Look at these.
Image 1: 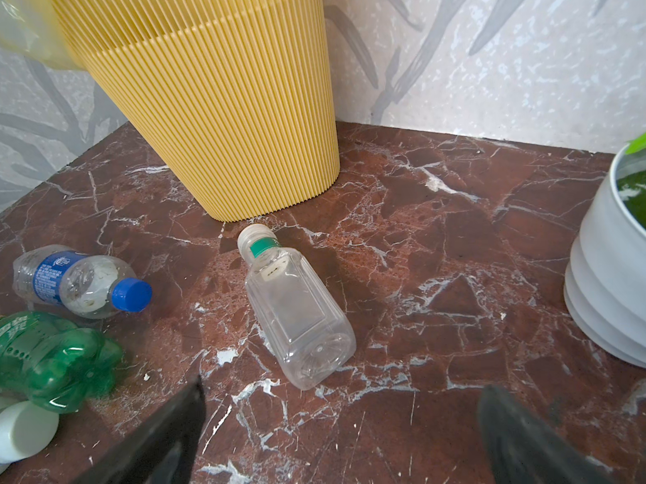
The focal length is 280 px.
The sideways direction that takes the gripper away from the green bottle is right.
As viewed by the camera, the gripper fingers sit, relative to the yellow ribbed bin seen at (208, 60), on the right.
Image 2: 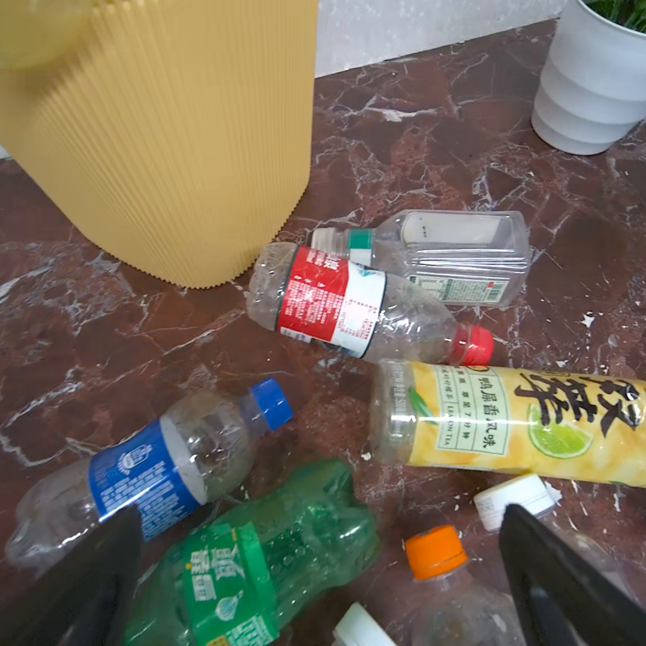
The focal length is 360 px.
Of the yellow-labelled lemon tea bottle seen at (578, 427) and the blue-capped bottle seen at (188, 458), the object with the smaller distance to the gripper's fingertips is the blue-capped bottle.
